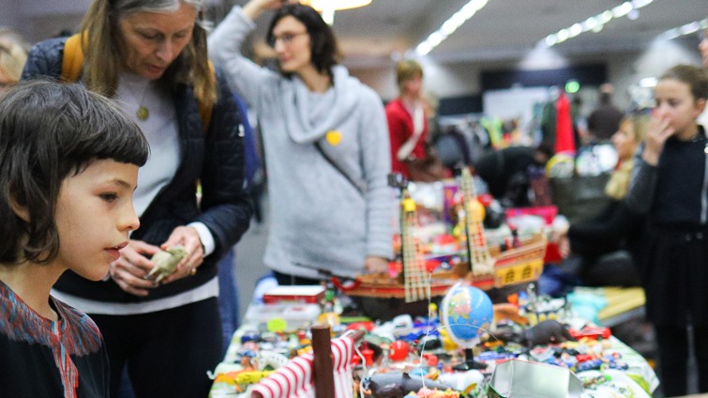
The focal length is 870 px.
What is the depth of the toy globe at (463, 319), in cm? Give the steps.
Edge pixels: (467, 284), (467, 367)
Real size ~ 22.8 cm
Size in pixels = 367 - 284 = 83 px
Depth = focal length * real size / size in pixels = 870 * 22.8 / 83 = 239.0 cm
